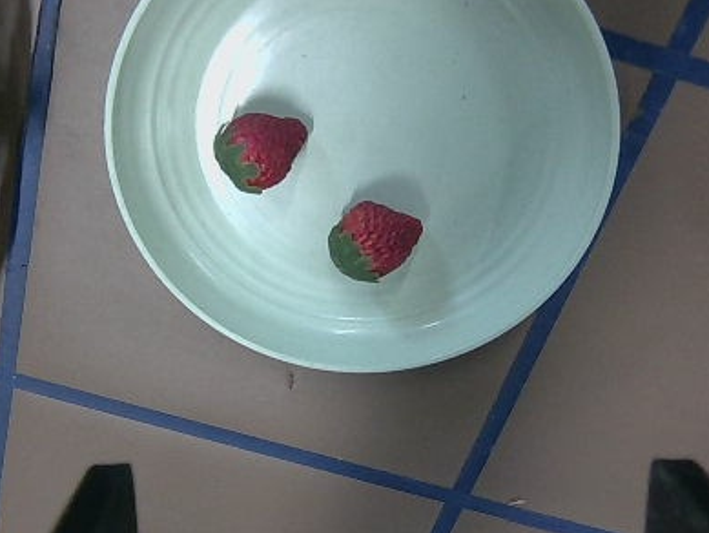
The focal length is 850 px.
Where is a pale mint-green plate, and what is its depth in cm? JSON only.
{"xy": [383, 13], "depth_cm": 32.2}
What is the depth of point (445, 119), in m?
0.34
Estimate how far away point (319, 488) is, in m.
0.45
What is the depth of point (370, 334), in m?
0.38
